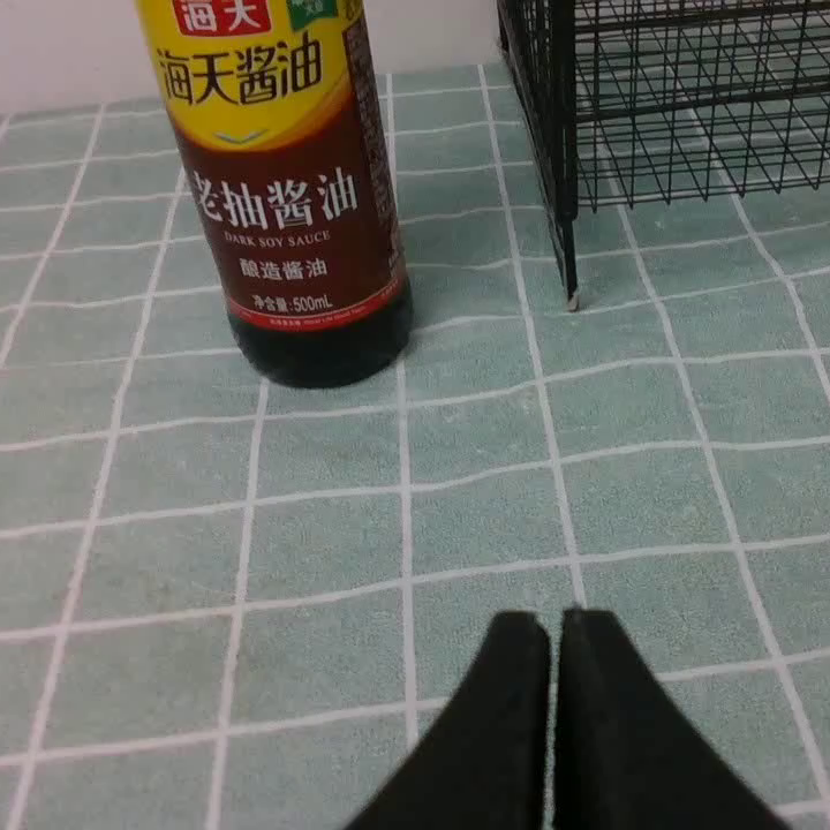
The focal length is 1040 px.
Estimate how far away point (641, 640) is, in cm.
26.7
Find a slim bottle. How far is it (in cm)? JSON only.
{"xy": [289, 197], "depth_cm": 29.9}
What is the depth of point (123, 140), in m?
0.49
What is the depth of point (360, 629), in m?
0.27
